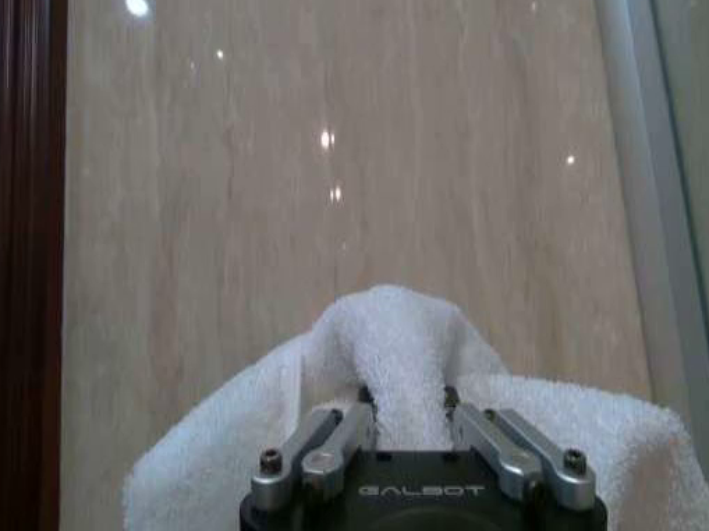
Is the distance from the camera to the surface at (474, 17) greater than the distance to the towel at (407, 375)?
Yep.
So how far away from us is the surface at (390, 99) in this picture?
Roughly 41.2 centimeters from the viewpoint.
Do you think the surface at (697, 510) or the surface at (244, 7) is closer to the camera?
The surface at (697, 510) is closest.
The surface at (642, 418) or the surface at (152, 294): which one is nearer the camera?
The surface at (642, 418) is closest.
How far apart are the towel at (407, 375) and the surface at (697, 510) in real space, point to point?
12.8 centimeters or so.
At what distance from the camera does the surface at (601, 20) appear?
40.7 centimeters from the camera.
